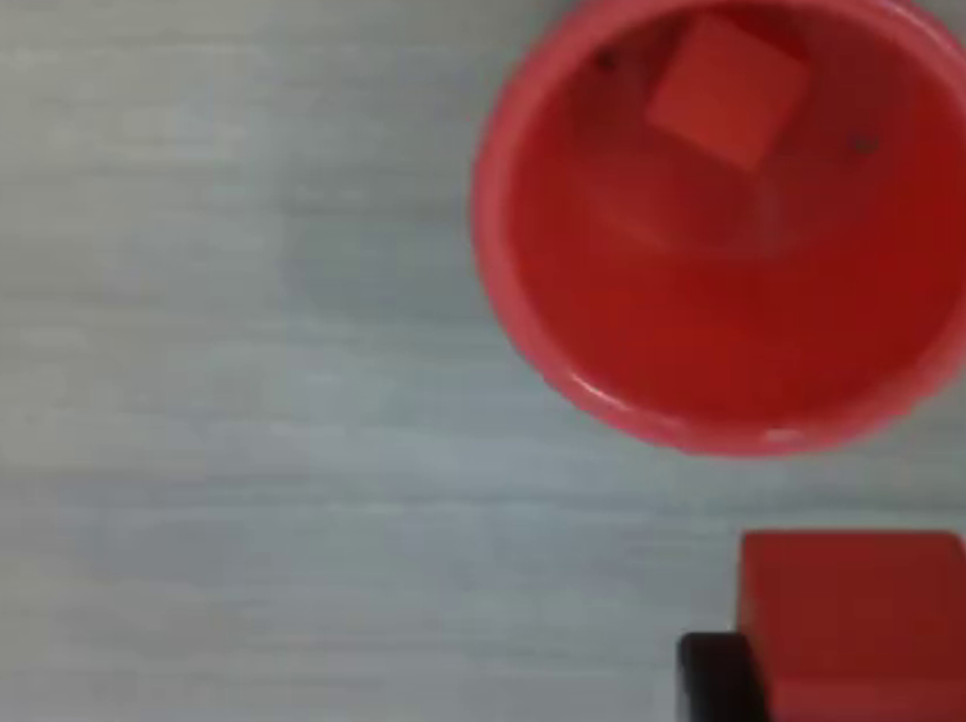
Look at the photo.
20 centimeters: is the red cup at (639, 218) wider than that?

No.

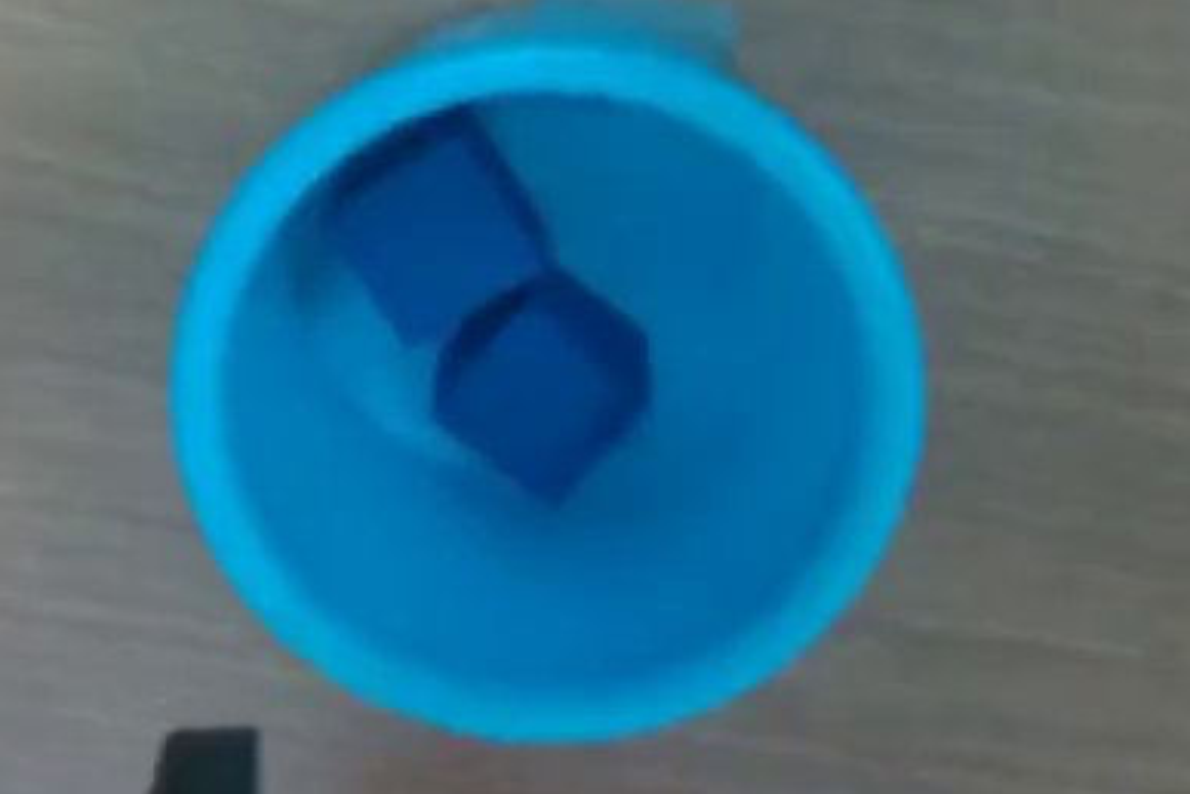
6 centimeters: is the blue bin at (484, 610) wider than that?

Yes.

